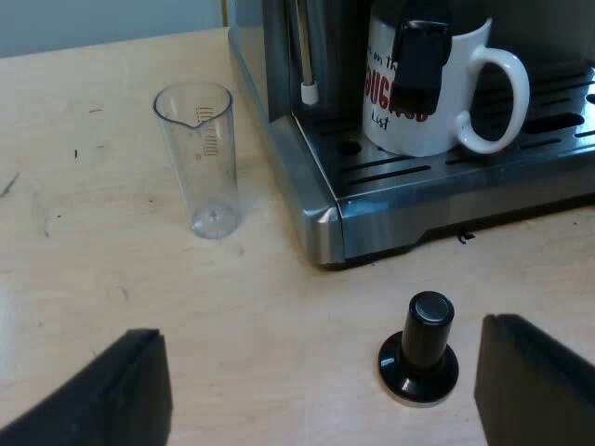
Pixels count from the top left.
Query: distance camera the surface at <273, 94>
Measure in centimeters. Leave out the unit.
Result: 44.9
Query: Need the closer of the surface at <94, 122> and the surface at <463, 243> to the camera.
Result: surface at <463, 243>
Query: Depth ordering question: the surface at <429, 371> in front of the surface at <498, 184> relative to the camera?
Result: Yep
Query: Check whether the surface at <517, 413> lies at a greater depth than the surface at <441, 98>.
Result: Nope
